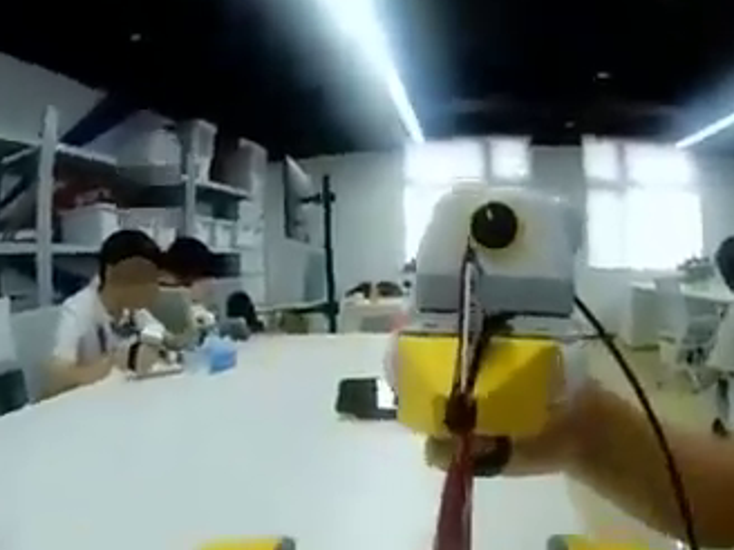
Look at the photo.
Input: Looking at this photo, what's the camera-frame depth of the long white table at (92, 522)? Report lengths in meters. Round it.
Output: 0.45 m.
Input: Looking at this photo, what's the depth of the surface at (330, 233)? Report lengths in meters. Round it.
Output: 2.32 m.
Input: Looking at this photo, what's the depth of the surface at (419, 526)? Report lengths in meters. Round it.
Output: 0.45 m.
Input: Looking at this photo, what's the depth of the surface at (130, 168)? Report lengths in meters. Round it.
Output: 2.92 m.
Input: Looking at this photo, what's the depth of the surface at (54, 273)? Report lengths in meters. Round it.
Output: 2.57 m.
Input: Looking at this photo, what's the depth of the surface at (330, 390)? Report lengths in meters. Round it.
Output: 1.07 m.
